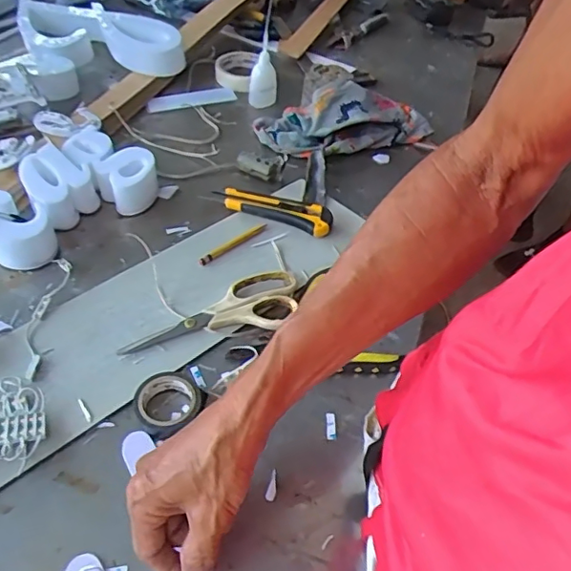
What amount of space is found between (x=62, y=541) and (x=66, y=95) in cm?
64.7

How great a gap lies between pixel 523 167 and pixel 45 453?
41.6cm

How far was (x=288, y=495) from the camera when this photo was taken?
17.47 inches

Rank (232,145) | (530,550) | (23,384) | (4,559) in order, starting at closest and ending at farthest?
1. (530,550)
2. (4,559)
3. (23,384)
4. (232,145)

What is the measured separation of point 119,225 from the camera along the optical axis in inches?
25.49

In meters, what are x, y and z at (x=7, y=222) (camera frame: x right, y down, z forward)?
(-0.287, -0.065, 0.565)

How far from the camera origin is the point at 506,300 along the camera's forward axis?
12.06 inches

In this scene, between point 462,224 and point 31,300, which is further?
point 31,300

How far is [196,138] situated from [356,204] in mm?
246

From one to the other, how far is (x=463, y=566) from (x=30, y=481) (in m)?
0.34

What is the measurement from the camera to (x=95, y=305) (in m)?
0.55

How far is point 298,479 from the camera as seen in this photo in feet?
1.48

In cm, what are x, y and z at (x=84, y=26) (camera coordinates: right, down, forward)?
(-31.8, -41.0, 86.6)

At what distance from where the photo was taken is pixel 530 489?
0.23 metres

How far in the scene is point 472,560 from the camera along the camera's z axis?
242 mm

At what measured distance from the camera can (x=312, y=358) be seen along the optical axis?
0.37 meters

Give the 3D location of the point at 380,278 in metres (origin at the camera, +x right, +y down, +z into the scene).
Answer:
(0.064, -0.005, 0.368)

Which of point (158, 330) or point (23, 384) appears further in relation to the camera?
point (158, 330)

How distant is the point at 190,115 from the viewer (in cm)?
82.0

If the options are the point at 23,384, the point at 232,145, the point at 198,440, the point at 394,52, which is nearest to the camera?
the point at 198,440

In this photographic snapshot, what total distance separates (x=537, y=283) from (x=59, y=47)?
0.80 meters

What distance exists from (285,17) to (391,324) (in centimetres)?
87.3

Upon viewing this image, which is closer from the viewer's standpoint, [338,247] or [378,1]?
[338,247]
